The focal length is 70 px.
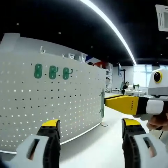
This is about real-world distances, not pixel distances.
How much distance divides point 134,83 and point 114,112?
5215 millimetres

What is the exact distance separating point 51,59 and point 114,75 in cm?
555.8

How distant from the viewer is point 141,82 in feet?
13.814

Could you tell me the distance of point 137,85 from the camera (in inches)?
126.28

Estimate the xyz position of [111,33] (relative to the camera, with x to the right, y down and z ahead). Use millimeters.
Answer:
(947, -1845, 2091)

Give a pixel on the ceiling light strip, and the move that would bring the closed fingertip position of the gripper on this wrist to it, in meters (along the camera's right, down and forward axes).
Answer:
(112,26), offset (0.727, -1.653, 1.333)

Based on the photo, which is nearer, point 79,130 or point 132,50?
point 79,130

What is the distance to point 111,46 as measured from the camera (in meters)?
2.929

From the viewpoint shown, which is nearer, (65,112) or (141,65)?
(65,112)

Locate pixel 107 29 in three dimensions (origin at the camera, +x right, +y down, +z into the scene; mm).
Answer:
(738, -1852, 1919)

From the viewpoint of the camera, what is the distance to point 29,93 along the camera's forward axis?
177mm

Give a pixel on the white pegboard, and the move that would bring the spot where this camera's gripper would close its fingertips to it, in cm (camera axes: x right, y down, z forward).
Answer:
(40, 101), offset (-14.8, 0.3, 8.0)

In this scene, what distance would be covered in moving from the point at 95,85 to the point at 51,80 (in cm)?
23.4

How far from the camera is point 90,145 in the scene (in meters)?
0.256

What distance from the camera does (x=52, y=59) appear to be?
223mm

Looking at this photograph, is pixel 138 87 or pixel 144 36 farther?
pixel 138 87

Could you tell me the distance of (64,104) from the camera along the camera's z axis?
0.269m

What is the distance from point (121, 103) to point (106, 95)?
156.4 cm

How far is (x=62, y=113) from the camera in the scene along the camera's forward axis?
0.263m
